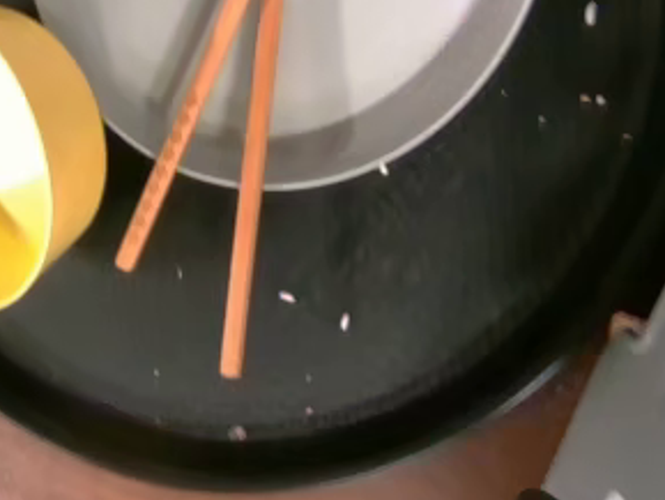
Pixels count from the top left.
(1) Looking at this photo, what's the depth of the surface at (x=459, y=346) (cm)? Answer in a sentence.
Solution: From where the picture was taken, the surface at (x=459, y=346) is about 29.5 centimetres away.
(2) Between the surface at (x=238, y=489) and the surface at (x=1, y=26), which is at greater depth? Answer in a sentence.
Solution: From the camera's viewpoint, the farther of the surface at (x=238, y=489) and the surface at (x=1, y=26) is the surface at (x=238, y=489).
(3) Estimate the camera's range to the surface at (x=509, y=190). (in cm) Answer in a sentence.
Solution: Along the camera's viewing axis, the surface at (x=509, y=190) is 27.9 centimetres out.
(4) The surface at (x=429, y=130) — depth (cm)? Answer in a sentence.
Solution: Seen from the camera, the surface at (x=429, y=130) lies at a depth of 25.8 centimetres.
